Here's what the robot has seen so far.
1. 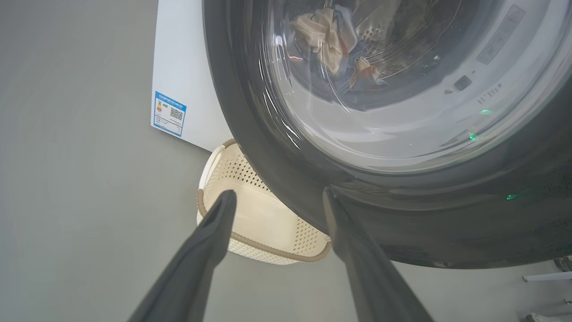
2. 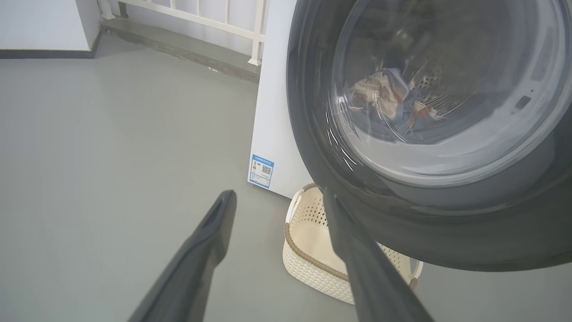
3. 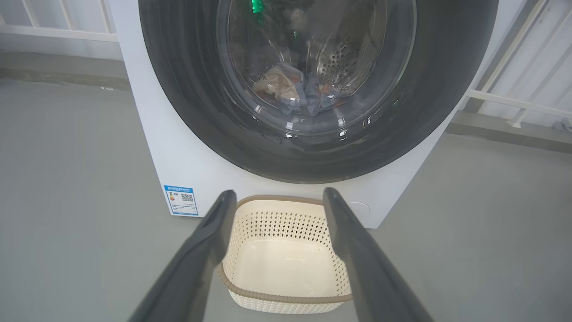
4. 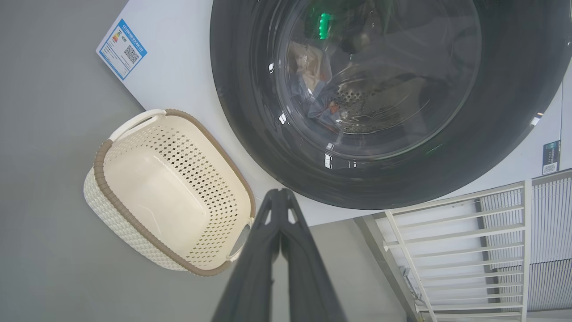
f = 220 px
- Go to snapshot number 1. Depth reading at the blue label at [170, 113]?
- About 47.8 cm.
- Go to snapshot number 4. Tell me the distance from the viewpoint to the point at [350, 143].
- The depth is 41.3 cm.
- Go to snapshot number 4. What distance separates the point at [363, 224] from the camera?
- 144.3 cm or so.
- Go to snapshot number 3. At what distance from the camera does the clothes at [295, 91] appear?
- Roughly 43.5 cm from the viewpoint.
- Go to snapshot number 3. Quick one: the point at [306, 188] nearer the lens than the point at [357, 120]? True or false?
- false
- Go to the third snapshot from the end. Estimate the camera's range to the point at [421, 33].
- Looks like 39.8 cm.
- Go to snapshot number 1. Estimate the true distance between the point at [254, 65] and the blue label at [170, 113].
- That's roughly 25.5 cm.
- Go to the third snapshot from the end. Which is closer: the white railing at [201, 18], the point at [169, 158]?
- It looks like the point at [169, 158] is nearer.
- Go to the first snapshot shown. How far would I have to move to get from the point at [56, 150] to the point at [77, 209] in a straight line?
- It's about 13.4 cm.
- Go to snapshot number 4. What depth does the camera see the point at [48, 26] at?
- Approximately 37.2 cm.
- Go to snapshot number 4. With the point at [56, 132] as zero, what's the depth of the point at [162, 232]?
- Roughly 9.8 cm.
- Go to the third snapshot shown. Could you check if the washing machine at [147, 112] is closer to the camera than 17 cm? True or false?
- false
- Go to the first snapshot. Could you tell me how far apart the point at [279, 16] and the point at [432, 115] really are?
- Best guess: 32.5 cm.
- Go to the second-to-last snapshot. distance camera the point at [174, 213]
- The camera is 55.8 cm from the point at [174, 213].
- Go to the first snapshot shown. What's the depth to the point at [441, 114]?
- About 39.6 cm from the camera.
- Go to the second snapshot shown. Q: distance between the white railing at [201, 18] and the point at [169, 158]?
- It comes to 78.2 cm.
